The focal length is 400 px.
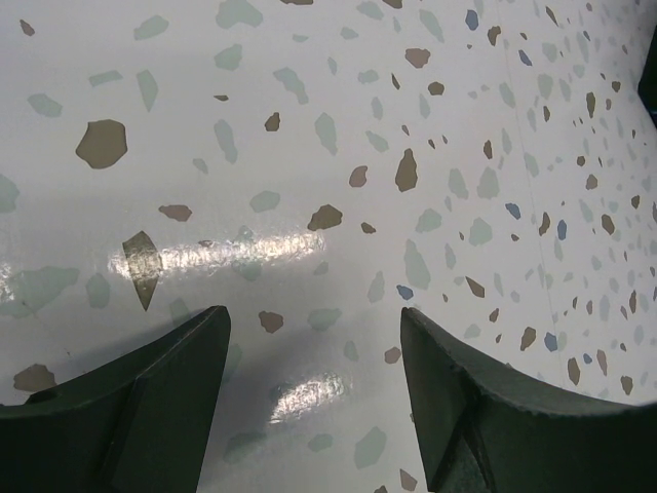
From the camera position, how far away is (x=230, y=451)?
148 millimetres

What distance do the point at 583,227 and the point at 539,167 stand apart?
0.065 meters

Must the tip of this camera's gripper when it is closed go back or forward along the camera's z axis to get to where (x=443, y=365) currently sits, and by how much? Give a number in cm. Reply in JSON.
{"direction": "back", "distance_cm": 5.6}

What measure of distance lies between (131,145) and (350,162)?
0.095 meters

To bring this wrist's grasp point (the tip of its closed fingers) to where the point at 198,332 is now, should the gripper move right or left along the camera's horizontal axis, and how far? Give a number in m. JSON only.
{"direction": "left", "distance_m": 0.031}

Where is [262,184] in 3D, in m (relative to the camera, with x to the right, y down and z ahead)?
(-0.030, -0.027, 0.167)

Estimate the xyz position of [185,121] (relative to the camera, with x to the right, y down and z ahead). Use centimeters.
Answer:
(-5.8, -4.9, 15.3)

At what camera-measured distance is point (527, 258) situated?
0.851 ft

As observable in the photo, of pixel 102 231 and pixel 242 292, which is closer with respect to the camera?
pixel 102 231

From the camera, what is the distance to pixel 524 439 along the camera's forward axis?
5.5 cm

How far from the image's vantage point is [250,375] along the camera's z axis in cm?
15.6

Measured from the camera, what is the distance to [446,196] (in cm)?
22.5

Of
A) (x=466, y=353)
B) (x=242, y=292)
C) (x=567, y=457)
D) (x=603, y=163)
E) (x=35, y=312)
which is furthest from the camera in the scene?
(x=603, y=163)

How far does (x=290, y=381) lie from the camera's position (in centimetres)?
16.4

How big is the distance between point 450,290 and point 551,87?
196 millimetres

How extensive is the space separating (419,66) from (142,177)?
16.4 centimetres

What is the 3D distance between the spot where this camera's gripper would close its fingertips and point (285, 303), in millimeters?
23

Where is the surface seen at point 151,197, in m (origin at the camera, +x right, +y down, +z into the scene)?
(-0.066, -0.019, 0.144)

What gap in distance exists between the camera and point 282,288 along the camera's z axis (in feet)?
0.548

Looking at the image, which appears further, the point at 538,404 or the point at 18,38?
the point at 18,38

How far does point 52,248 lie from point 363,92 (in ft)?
0.496

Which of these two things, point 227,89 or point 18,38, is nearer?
point 18,38

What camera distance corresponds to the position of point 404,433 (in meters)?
0.192

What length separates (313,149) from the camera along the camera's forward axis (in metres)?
0.183

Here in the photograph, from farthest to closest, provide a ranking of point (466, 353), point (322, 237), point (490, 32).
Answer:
point (490, 32) → point (322, 237) → point (466, 353)

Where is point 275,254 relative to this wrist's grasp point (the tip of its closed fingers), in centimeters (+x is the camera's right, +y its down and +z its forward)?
(-1.7, -2.3, 1.9)

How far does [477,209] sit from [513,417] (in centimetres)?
19.6
